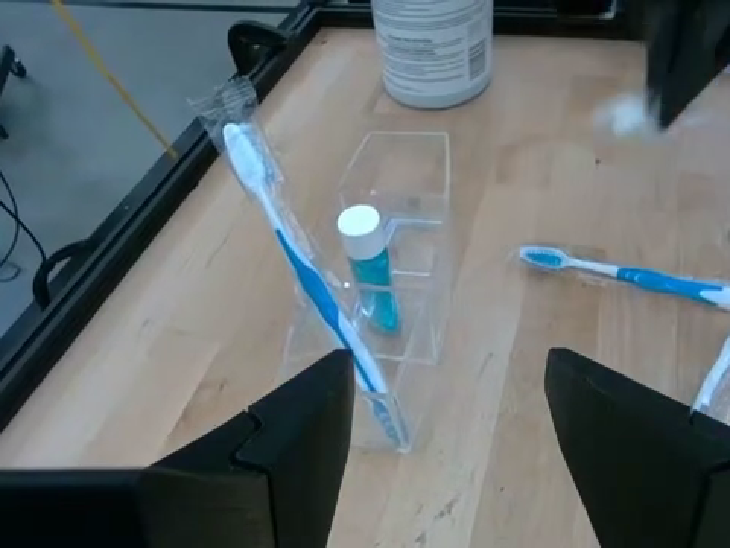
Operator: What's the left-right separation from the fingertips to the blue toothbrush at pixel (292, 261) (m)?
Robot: 0.064 m to the left
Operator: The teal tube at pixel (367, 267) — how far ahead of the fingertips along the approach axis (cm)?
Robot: Around 15.8 cm
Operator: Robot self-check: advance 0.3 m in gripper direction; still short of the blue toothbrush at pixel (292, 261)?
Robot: No
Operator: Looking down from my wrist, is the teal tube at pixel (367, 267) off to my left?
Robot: Yes
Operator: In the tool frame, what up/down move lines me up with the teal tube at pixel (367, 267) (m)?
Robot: 0.030 m down
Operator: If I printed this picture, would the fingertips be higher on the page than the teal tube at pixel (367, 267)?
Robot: No
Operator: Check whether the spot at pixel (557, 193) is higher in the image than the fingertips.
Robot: Yes
